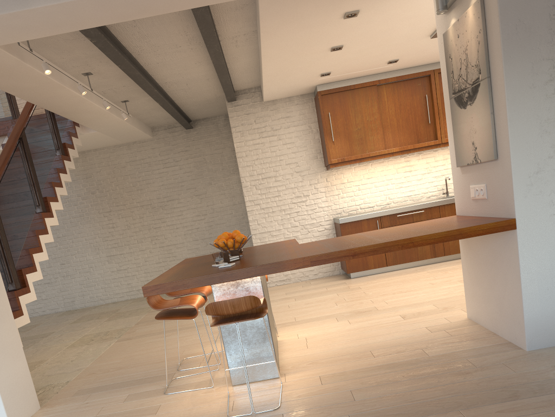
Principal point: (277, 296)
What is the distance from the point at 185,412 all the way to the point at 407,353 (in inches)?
67.6

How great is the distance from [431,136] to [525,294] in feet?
14.5

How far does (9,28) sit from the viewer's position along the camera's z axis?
3169 millimetres

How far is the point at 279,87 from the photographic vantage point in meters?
6.45

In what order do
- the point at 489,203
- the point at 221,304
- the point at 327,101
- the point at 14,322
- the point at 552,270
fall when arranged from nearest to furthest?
the point at 221,304
the point at 552,270
the point at 489,203
the point at 14,322
the point at 327,101

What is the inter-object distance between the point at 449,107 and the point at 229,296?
7.65 feet

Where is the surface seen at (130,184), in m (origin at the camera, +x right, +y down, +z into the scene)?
(-2.74, -2.10, 8.83)

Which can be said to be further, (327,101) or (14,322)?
(327,101)

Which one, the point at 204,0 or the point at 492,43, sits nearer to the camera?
the point at 492,43

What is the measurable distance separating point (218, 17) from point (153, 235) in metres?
5.21

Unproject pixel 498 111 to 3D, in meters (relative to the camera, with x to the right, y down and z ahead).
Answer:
(1.43, -1.20, 3.06)

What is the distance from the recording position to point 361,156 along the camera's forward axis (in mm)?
6872

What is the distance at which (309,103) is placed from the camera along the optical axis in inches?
282

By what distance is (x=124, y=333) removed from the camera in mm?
6251

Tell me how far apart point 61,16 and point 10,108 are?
15.8ft

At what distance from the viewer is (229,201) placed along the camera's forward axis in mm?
8923

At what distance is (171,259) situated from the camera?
9.11 m

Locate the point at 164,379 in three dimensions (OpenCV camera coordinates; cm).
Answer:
(-98, 71, 408)

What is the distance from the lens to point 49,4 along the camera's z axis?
9.70ft

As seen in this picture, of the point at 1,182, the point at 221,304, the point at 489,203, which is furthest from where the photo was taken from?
the point at 1,182

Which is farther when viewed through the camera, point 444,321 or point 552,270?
point 444,321

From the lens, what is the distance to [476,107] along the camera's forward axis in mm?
3298

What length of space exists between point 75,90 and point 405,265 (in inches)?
193
